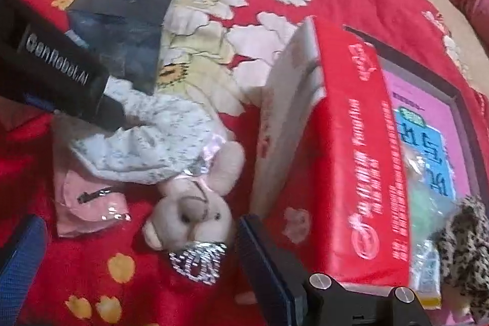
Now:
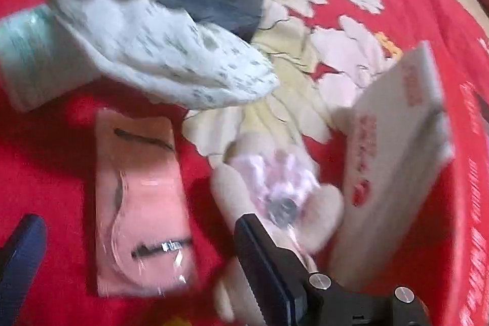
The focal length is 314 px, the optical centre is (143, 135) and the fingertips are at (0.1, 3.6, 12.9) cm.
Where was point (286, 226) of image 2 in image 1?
[198, 175]
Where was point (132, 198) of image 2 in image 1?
[78, 161]
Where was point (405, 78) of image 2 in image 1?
[292, 49]
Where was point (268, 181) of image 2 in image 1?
[181, 144]
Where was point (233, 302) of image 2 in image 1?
[159, 234]
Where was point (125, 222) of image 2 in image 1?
[73, 178]
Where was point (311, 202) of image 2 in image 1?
[218, 156]
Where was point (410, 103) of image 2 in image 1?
[294, 66]
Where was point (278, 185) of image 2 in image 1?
[189, 146]
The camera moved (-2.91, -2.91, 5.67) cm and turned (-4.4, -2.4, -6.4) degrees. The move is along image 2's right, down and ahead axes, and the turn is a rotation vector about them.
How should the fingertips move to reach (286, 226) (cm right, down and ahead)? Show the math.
Match in image 1: (198, 175)
Lens distortion: too large to triangulate
Estimated depth ≈ 13.1 cm
Right of the camera ≈ 6.6 cm
Down from the camera ≈ 4.2 cm
Offset = (right, down, depth) - fingertips = (6.6, 4.2, 13.1) - (0.1, 3.6, 12.9) = (6.5, 0.6, 0.2) cm
Between the fingers? no
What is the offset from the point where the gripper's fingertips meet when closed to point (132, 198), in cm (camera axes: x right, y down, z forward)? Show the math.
Match in image 1: (78, 161)
Lens distortion: small
With the camera's turn undone = (78, 161) rotated by (4.4, 2.4, 6.4) degrees = (91, 130)
Disparity in y = 130 - 198 = -68 px
Pixels from centre = 130 - 135 = -5 px
Depth = (focal length * move down - pixels from centre * move ahead) / disparity = (314 * (-2.91) - (-5) * 5.67) / (-68) = (-913.74 - (-28.35)) / (-68) = -885.39 / (-68) = 13.0 cm
Right of the camera = (x - centre x) * depth / focal length = (132 - 143) * 13.0 / 314 = -0.5 cm
Down from the camera = (y - centre y) * depth / focal length = (198 - 135) * 13.0 / 314 = 2.6 cm
Offset = (right, down, depth) - fingertips = (-0.5, 2.6, 13.0) - (0.1, 3.6, 12.9) = (-0.6, -1.0, 0.1) cm
Between the fingers? yes
